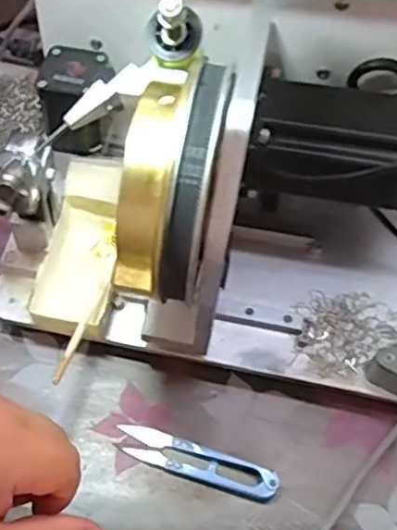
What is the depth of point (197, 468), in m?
0.420
